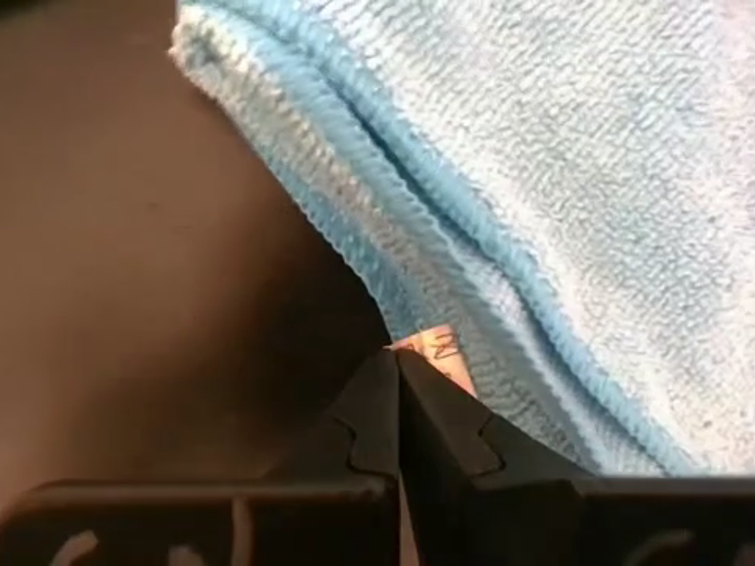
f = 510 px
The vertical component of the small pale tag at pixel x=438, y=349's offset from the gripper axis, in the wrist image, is 0.01 m up.
